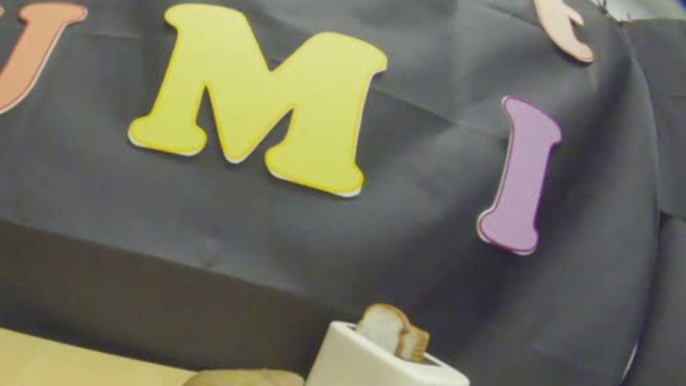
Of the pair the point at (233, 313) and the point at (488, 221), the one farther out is the point at (488, 221).
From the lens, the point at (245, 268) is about 62.0 centimetres away.
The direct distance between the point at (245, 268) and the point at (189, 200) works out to 14.1 centimetres.
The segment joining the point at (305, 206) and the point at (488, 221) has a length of 33.0 centimetres.
